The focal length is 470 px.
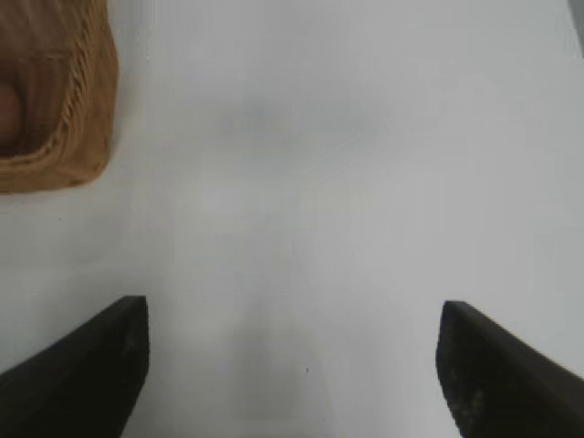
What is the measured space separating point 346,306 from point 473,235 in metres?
0.104

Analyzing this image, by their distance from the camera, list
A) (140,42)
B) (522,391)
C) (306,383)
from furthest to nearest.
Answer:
(140,42), (306,383), (522,391)

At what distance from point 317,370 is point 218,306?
78mm

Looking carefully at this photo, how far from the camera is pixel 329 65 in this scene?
15.68 inches

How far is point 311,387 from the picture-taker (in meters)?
0.305

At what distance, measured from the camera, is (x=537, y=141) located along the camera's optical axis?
373mm

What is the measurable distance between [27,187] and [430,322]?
28.9 cm

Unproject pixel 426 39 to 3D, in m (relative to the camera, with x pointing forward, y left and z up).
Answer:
(0.409, -0.108, 0.143)

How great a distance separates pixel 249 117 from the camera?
385 millimetres

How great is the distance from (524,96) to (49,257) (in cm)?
38.1

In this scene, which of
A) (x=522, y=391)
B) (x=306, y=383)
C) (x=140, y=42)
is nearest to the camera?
(x=522, y=391)

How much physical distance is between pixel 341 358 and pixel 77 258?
19.7 cm

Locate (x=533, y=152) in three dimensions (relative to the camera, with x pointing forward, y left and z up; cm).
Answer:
(36.9, -17.8, 4.3)

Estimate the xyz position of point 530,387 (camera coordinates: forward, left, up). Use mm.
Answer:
(84, -40, -31)

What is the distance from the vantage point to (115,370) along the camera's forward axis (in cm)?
10.3

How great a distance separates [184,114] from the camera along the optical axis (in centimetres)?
38.8

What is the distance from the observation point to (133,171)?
37.2cm

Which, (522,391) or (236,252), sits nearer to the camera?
(522,391)

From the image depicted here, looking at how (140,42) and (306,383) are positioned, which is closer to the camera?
(306,383)

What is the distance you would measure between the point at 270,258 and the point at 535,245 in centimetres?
18.6

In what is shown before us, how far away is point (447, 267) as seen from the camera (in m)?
0.333

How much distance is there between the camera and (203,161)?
37.3 centimetres

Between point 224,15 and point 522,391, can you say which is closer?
point 522,391
